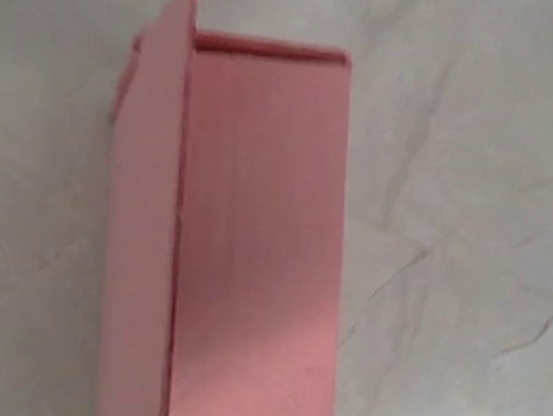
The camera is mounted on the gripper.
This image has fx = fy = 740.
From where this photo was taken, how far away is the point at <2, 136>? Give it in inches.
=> around 8.8 inches
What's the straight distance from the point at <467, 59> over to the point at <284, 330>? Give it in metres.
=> around 0.164 metres
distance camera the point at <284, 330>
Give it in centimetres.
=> around 14.1 centimetres
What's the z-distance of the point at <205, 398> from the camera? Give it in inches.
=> around 5.3 inches
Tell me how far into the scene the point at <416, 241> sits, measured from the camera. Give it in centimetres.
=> around 26.3 centimetres
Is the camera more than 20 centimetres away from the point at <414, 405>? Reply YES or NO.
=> YES
